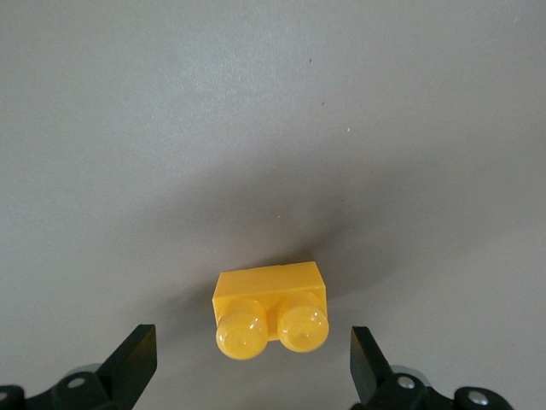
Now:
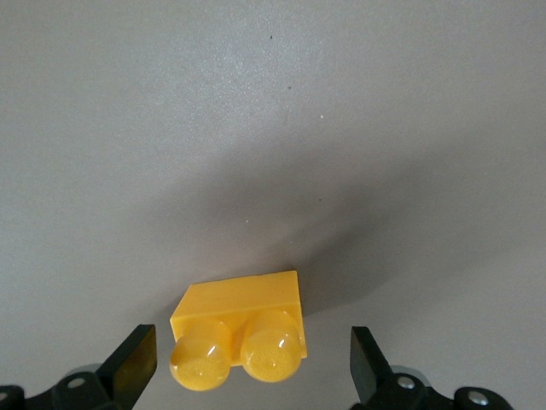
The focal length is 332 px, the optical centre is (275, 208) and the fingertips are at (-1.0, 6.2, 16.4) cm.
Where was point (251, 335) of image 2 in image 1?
[286, 311]
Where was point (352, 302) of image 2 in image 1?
[364, 290]
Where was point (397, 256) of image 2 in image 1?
[402, 250]
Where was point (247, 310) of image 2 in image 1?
[279, 292]
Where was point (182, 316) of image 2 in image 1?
[223, 296]
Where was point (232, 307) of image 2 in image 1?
[265, 289]
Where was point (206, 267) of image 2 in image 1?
[224, 260]
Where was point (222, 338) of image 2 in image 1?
[259, 315]
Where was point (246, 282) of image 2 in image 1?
[272, 270]
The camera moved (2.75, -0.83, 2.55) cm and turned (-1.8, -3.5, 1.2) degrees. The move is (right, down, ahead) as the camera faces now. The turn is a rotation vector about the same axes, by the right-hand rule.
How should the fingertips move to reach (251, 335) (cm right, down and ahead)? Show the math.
Match in image 1: (286, 311)
Lens distortion: small
Without the rotation = (286, 311) rotated by (1.8, 3.5, -1.2) degrees = (308, 300)
Shift in x = 308 - 251 = 57 px
Pixels from centre = 308 - 275 = 33 px
Depth = (focal length * move right - pixels from centre * move ahead) / shift = (332 * 2.75 - 33 * 2.55) / 57 = (913 - 84.15) / 57 = 828.85 / 57 = 14.5 cm
Right of the camera = (x - centre x) * depth / focal length = (251 - 275) * 14.5 / 332 = -1.0 cm
Down from the camera = (y - centre y) * depth / focal length = (335 - 208) * 14.5 / 332 = 5.5 cm
Offset = (right, down, depth) - fingertips = (-1.0, 5.5, 14.5) - (-1.0, 6.2, 16.4) = (0.0, -0.7, -1.9) cm
Would the fingertips close on that exact spot? yes
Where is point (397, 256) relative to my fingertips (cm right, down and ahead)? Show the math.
Match in image 1: (402, 250)
Lens distortion: small
Without the rotation = (402, 250) rotated by (1.8, 3.5, -1.2) degrees = (426, 237)
Shift in x = 426 - 397 = 29 px
Pixels from centre = 426 - 275 = 151 px
Depth = (focal length * move right - pixels from centre * move ahead) / shift = (332 * 2.75 - 151 * 2.55) / 29 = (913 - 385.05) / 29 = 527.95 / 29 = 18.2 cm
Right of the camera = (x - centre x) * depth / focal length = (397 - 275) * 18.2 / 332 = 6.7 cm
Down from the camera = (y - centre y) * depth / focal length = (256 - 208) * 18.2 / 332 = 2.6 cm
Offset = (right, down, depth) - fingertips = (6.7, 2.6, 18.2) - (-1.0, 6.2, 16.4) = (7.7, -3.6, 1.8) cm
Would the fingertips close on that exact spot? no
